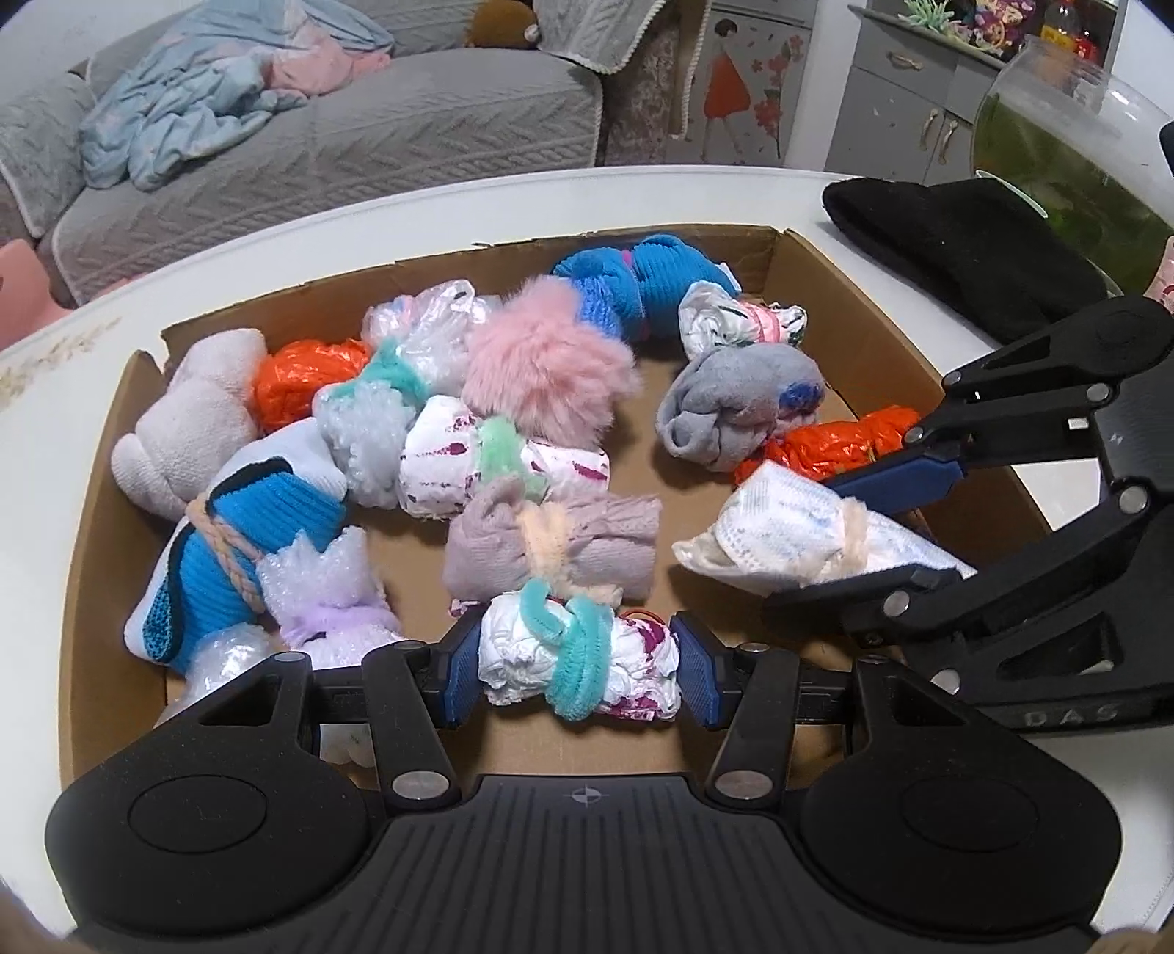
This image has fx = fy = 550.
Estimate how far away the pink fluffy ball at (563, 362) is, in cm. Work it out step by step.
Actual size ≈ 4.2 cm
Edge pixels: (504, 416), (598, 331)
Size in pixels = √((598 − 504)² + (416 − 331)²) = 127 px
Distance from the camera = focal length × actual size ÷ size in pixels = 550 × 4.2 ÷ 127 = 18.2 cm
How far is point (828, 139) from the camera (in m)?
1.22
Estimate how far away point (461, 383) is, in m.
0.18
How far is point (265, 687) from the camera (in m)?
0.08
